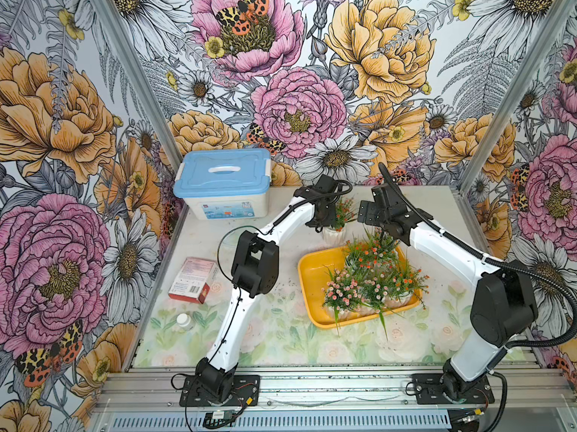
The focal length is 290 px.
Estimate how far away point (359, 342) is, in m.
0.839
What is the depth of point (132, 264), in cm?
88.6
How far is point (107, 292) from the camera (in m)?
0.781
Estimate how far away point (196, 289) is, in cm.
89.7
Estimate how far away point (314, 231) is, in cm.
88.0
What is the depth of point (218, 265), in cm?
57.7
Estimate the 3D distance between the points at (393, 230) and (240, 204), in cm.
60.2
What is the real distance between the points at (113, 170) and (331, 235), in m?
0.684
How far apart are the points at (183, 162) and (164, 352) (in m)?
0.652
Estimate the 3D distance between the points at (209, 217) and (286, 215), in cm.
53.6
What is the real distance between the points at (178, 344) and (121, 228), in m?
0.377
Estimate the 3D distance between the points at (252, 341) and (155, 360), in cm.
27.4
